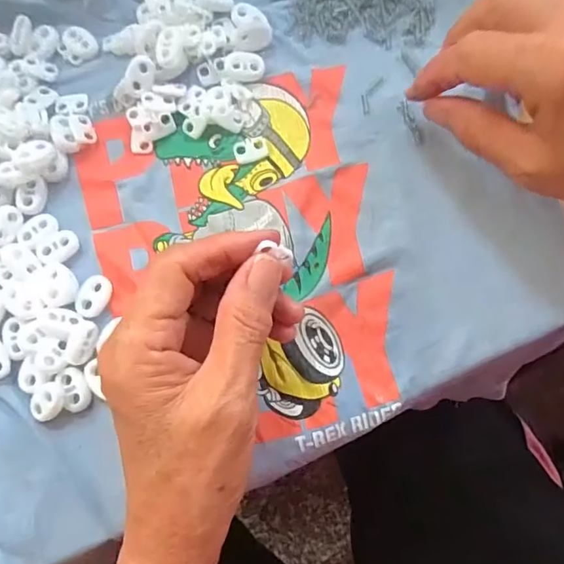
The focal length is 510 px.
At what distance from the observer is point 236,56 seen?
11.40 inches

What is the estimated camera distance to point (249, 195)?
281 millimetres

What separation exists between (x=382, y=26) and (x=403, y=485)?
12.66 inches

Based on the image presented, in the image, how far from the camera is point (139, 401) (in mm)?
190

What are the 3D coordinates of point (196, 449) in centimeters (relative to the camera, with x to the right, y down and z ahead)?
(-3.2, 6.3, 18.9)

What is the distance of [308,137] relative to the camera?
286mm

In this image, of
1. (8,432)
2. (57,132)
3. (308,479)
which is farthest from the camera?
(308,479)

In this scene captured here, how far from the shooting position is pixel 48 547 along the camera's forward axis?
245 millimetres

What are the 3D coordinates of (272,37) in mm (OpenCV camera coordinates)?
(-5, -141, 296)

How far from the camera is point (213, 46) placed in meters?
0.29

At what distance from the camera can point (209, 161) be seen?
0.938 feet

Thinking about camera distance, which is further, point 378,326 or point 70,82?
point 70,82

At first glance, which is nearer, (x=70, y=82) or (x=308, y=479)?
(x=70, y=82)

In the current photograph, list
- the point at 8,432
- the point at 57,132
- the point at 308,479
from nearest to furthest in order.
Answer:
the point at 8,432, the point at 57,132, the point at 308,479

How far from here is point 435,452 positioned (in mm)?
391

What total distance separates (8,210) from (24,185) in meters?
0.02

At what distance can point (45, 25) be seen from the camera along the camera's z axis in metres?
0.30

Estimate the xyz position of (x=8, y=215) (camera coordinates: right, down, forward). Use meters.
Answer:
(-0.146, -0.035, 0.274)

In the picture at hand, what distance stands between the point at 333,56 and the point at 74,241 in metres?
0.18

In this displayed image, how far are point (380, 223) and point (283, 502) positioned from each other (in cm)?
60.1

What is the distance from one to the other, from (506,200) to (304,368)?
0.462 ft

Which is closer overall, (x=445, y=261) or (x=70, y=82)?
(x=445, y=261)

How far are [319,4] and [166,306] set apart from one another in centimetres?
21.0
